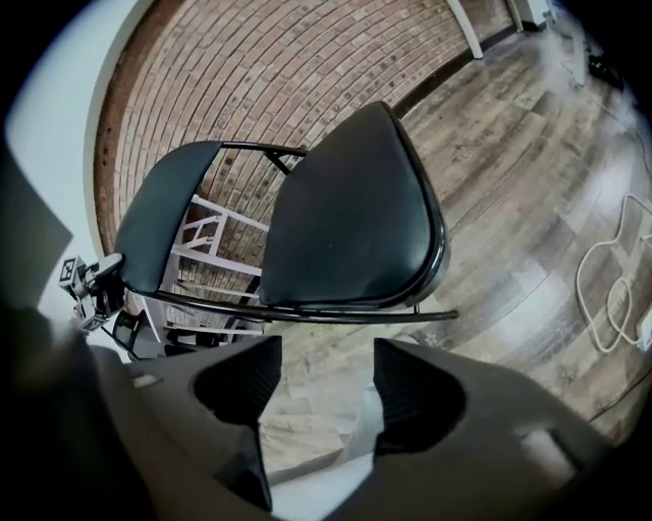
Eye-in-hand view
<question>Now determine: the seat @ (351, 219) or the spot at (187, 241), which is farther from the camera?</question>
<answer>the spot at (187, 241)</answer>
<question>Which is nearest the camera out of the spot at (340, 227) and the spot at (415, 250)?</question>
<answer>the spot at (415, 250)</answer>
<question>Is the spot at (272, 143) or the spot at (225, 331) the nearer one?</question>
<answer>the spot at (272, 143)</answer>
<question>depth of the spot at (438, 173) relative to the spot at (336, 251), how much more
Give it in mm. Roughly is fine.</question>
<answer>approximately 295 mm</answer>
